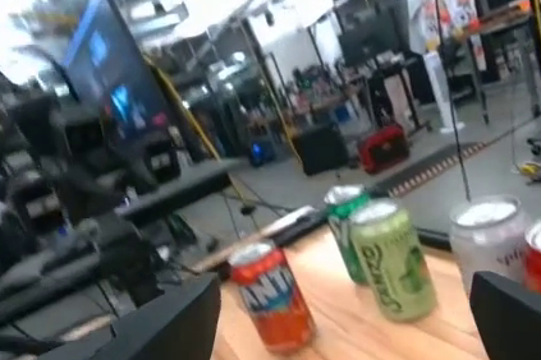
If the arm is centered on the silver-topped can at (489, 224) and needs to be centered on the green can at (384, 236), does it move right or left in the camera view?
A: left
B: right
A
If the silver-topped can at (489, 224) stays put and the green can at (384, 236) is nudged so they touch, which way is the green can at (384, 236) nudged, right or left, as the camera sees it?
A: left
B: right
B
